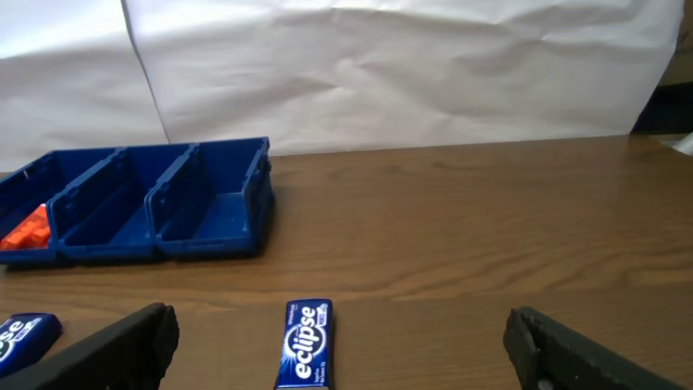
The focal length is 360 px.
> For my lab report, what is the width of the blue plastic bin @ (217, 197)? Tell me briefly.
Somewhere near 14.0 cm.
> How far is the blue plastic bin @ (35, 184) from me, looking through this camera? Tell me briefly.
About 42.8 cm from the camera.
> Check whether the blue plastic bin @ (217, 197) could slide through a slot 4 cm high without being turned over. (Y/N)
N
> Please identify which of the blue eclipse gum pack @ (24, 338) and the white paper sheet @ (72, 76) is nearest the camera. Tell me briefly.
The closer one is the blue eclipse gum pack.
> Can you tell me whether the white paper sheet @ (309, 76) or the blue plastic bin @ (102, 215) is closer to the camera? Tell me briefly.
The blue plastic bin, I think.
